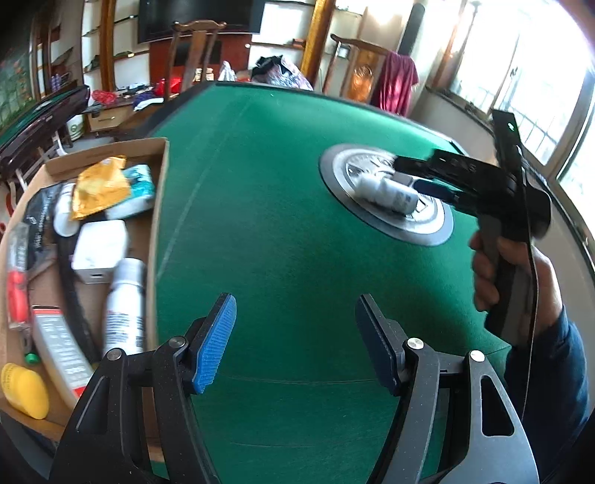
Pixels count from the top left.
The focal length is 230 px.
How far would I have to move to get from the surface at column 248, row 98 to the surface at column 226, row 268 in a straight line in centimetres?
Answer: 48.2 centimeters
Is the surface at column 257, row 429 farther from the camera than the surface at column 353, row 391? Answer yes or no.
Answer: no
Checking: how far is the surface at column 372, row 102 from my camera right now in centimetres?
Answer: 111.2 centimeters
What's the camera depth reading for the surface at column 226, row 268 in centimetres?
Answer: 19.1 centimeters
